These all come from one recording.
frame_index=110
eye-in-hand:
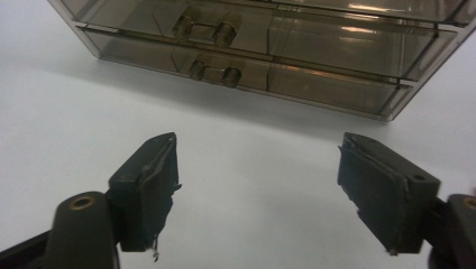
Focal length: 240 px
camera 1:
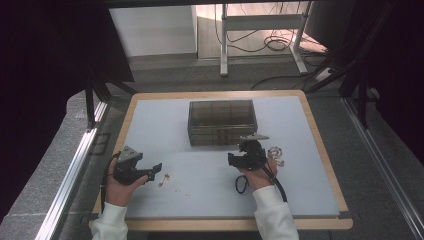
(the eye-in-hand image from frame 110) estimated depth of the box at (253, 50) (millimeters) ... 143
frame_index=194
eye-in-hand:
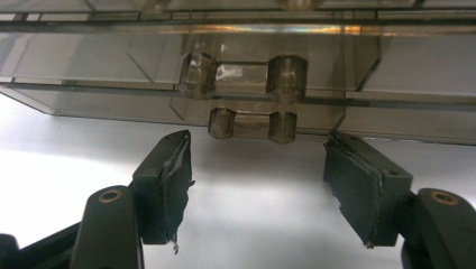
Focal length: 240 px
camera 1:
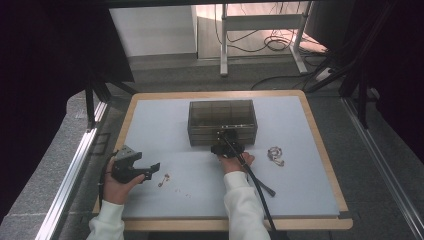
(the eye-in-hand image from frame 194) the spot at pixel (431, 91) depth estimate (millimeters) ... 62
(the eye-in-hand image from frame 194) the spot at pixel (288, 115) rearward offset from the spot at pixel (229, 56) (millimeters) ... 27
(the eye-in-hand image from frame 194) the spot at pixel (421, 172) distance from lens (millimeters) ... 103
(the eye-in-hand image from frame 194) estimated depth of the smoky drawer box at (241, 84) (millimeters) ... 73
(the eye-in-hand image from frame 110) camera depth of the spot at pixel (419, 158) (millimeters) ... 143
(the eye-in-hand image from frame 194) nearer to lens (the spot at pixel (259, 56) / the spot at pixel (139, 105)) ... spot at pixel (259, 56)
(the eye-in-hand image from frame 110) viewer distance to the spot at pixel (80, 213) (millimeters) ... 60
